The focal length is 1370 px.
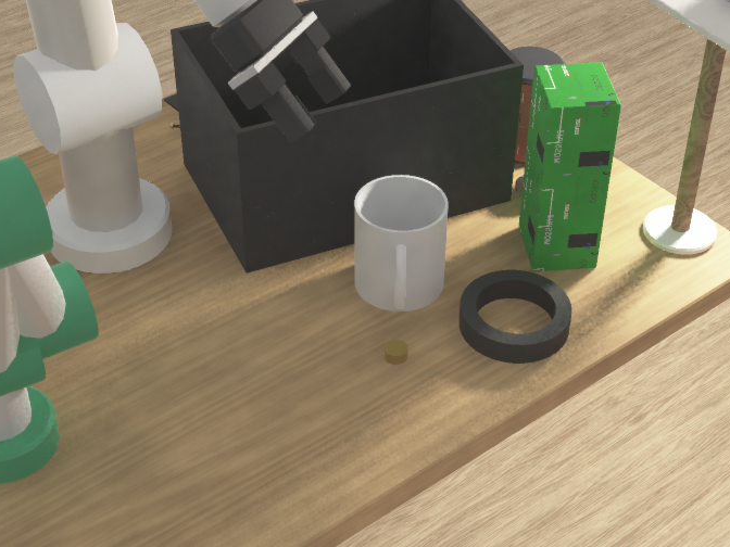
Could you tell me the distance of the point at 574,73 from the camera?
1.290 metres

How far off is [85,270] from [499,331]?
0.416m

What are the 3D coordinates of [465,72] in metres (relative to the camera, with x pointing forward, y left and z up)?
(1.470, -0.108, 0.216)

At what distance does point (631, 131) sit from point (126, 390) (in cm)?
163.2

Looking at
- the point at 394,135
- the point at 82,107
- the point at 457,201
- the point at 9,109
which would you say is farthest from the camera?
the point at 9,109

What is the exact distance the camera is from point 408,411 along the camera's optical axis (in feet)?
4.031

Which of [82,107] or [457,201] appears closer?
[82,107]

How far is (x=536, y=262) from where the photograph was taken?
1.366m

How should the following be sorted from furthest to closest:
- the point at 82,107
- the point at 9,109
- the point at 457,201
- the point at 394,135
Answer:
the point at 9,109 > the point at 457,201 > the point at 394,135 > the point at 82,107

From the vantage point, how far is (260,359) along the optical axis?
1.278 metres

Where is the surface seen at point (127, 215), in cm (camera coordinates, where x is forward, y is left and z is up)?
(136.4, 23.6, 5.8)

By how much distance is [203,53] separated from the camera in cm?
142.5

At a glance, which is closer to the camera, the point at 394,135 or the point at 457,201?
the point at 394,135

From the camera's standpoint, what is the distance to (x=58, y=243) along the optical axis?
1359 millimetres

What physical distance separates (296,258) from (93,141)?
0.235 metres

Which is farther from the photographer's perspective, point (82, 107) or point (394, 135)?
point (394, 135)

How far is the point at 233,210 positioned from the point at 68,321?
28.0 cm

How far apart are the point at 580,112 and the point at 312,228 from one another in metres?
0.295

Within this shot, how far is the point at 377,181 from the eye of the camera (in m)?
1.325

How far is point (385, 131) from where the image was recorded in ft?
4.370

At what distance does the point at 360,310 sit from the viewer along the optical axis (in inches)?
52.36

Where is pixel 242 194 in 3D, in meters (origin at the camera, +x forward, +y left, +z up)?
(1.307, 0.116, 0.075)

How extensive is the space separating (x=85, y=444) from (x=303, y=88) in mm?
499
